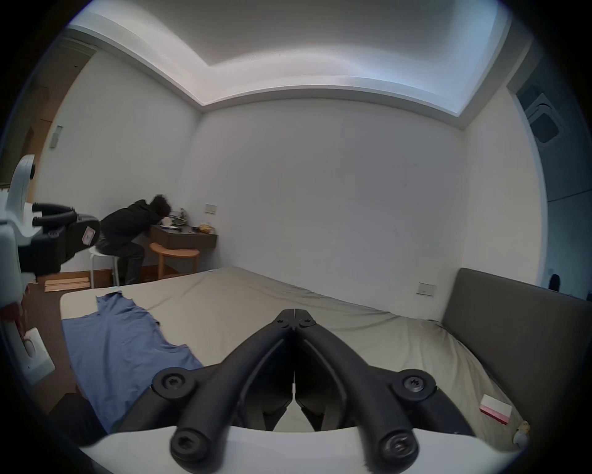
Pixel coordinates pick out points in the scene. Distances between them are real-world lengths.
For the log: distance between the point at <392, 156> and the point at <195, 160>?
Roughly 7.2 ft in a straight line.
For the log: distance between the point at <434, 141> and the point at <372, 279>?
Roughly 4.6 ft in a straight line.
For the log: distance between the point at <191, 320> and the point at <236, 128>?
Roughly 6.4 ft in a straight line.
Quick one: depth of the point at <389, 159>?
Roughly 4.1 ft.
